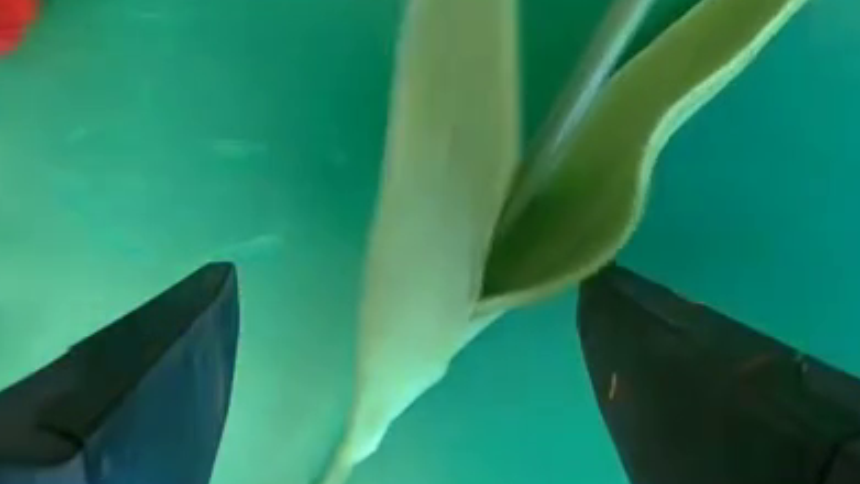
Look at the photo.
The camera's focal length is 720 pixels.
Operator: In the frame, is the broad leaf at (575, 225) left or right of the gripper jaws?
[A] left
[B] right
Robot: B
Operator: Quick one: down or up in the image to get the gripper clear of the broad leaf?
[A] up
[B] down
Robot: B
